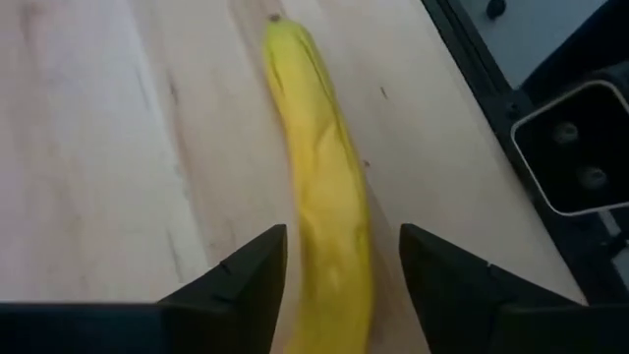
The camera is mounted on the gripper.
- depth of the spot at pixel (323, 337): 0.097 m
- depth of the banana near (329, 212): 0.100 m
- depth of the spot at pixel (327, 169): 0.103 m
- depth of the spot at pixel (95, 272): 0.122 m
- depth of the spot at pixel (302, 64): 0.118 m
